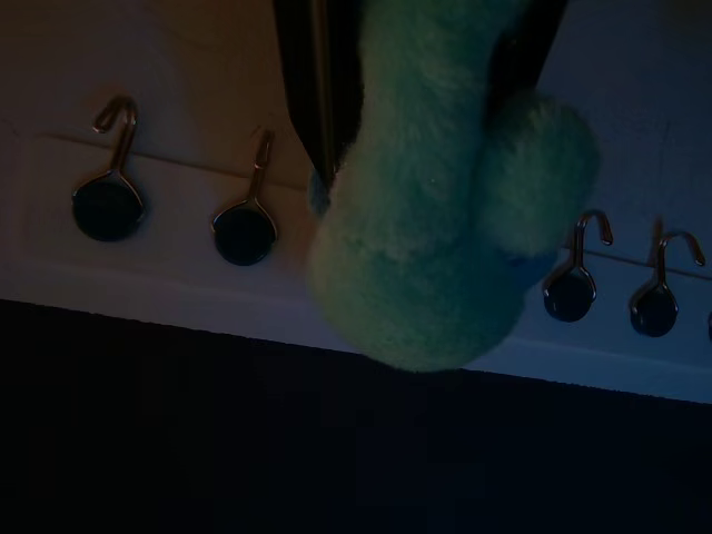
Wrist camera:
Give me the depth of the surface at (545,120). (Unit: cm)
Maybe 6.0 centimetres.
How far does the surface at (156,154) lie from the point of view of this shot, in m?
Maybe 0.147 metres.
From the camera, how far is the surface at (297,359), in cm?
Somewhere near 17.9 centimetres.
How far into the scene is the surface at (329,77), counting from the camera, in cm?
I'd estimate 6.4 centimetres.
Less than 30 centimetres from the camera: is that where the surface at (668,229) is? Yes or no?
Yes.
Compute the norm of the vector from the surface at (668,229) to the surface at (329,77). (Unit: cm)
It's about 18.4 centimetres.
